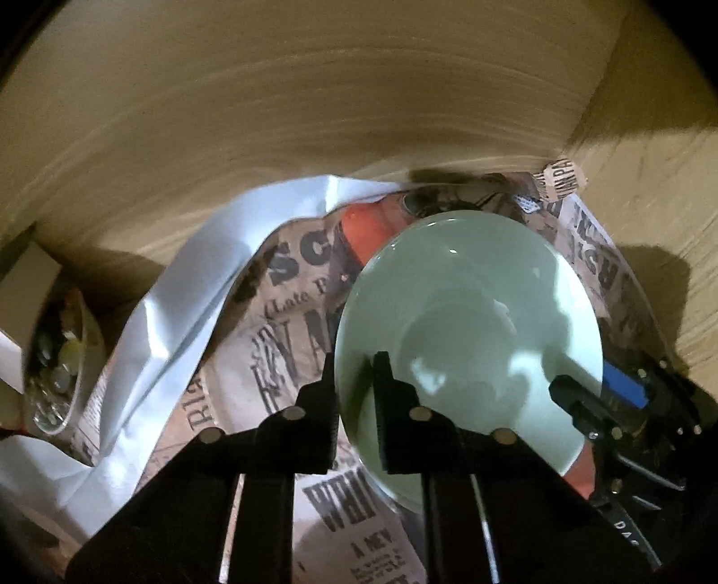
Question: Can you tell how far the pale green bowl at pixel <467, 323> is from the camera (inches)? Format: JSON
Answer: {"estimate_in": 5.5}

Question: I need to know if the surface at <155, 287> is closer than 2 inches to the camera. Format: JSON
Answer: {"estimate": false}

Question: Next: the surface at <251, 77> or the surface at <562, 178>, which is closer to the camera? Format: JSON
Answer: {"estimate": "surface at <251, 77>"}

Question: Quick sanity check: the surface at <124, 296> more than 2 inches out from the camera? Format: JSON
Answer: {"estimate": true}

